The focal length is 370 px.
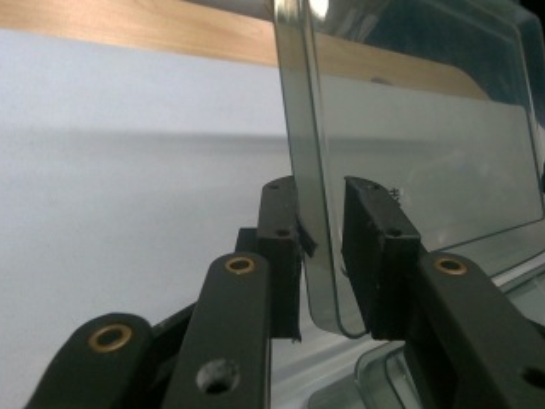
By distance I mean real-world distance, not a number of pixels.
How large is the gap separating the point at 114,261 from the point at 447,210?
14.7 centimetres

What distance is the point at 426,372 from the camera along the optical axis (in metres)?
0.064

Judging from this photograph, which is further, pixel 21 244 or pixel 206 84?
pixel 206 84

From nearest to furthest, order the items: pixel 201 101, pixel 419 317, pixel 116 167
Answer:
pixel 419 317
pixel 116 167
pixel 201 101

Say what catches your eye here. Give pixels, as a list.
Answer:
- lid (433,145)

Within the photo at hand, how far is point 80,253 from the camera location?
4.53 inches

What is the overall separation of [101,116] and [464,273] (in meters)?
0.143

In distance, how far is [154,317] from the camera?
11.3cm

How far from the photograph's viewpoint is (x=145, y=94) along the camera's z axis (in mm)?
171

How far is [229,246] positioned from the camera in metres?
0.141

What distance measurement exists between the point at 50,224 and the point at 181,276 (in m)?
0.044

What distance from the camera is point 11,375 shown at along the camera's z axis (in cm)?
9.0

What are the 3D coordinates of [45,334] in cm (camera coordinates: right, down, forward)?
(-6.0, 3.4, 9.8)

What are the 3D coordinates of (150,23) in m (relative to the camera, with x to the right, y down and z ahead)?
(-0.081, -0.121, 0.248)

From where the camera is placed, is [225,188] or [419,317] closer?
[419,317]

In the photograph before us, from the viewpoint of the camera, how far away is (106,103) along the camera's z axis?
0.157m

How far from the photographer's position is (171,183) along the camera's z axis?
14.7 cm

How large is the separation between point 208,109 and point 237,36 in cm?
13.6
